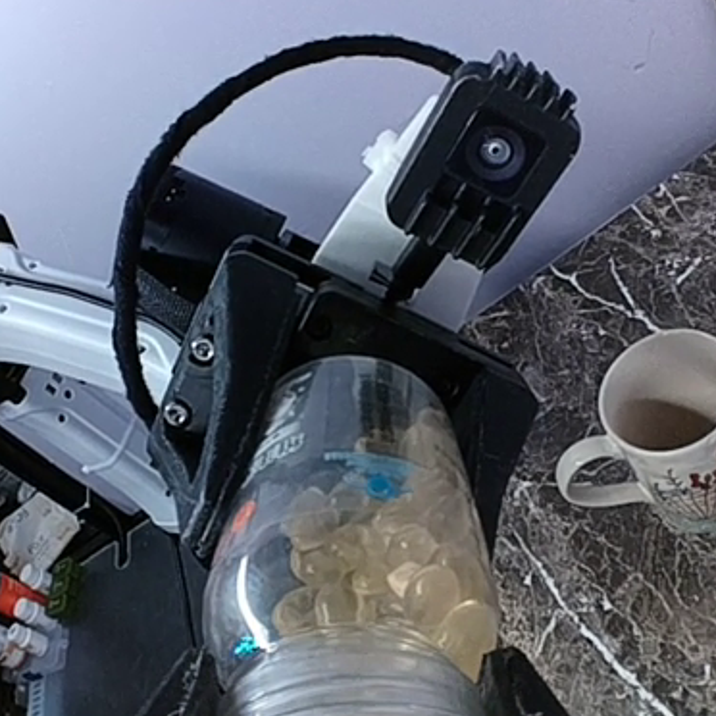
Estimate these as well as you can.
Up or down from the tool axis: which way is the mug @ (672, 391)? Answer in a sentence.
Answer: To aim directly at the mug @ (672, 391), the end effector must shift, in its own frame, down.
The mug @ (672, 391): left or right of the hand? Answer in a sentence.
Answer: I'm going with right.
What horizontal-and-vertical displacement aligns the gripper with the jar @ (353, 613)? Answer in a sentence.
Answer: Adjust 0 millimetres to the right and 17 millimetres up.
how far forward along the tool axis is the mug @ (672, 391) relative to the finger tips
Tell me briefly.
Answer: About 286 millimetres along the axis.
